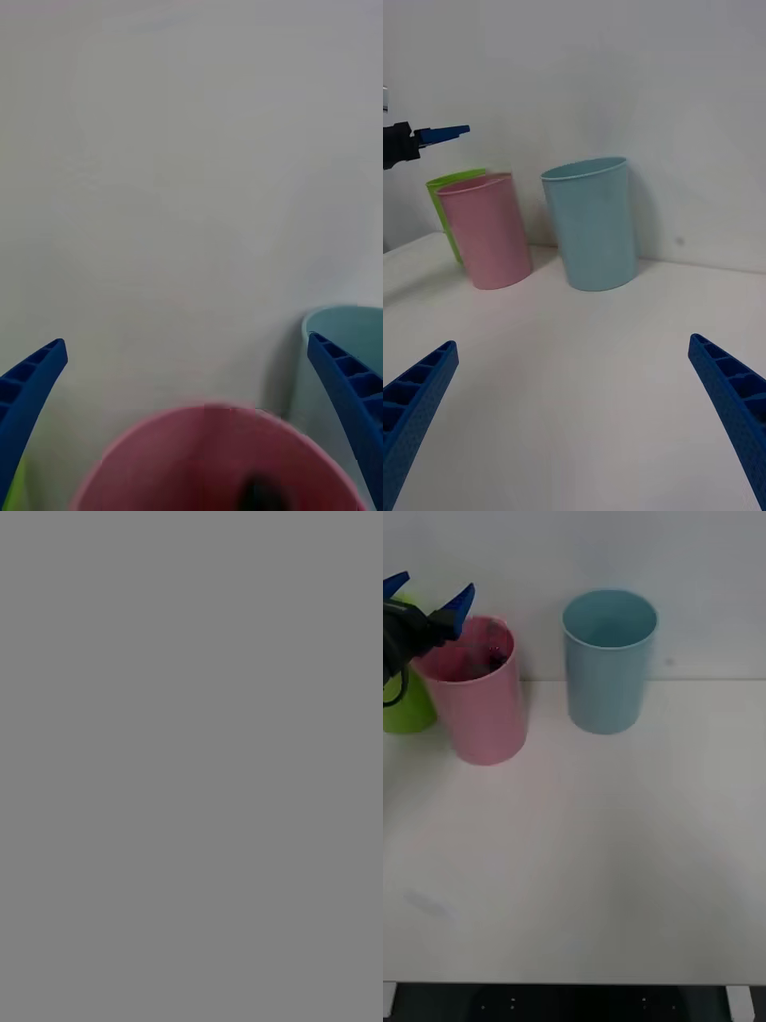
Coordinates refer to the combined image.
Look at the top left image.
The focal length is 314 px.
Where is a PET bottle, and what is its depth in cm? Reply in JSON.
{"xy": [257, 494], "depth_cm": 23.8}
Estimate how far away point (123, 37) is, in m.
0.222
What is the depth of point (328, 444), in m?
0.302
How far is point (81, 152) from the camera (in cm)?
23.4
